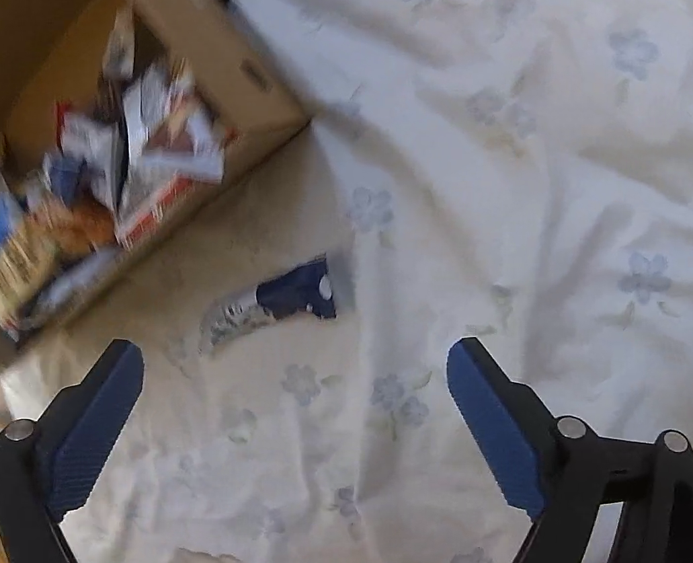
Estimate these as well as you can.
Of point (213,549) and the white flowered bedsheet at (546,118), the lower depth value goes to the white flowered bedsheet at (546,118).
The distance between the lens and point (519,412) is 8.0 centimetres.
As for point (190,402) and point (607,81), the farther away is point (190,402).
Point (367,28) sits 17.6 centimetres from the camera.
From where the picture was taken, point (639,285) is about 13.2 centimetres away.
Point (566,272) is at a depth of 14.4 centimetres.
